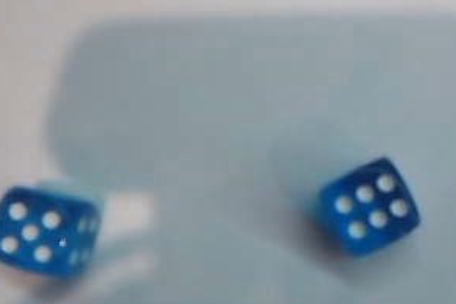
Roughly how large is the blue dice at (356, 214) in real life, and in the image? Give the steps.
Physical span ≈ 1.3 cm
Edges: (328, 230), (406, 188)
Apparent span = √((406 - 328)² + (230 - 188)²) = 89 px
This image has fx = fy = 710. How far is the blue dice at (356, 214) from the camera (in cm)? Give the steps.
Distance = focal length × physical span / apparent span = 710 × 1.3 / 89 = 10.4 cm
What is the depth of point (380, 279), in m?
0.111
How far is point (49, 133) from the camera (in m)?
0.112
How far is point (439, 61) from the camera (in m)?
0.110
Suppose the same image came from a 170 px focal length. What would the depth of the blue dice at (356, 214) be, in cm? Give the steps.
Distance = focal length × physical span / apparent span = 170 × 1.3 / 89 = 2.5 cm
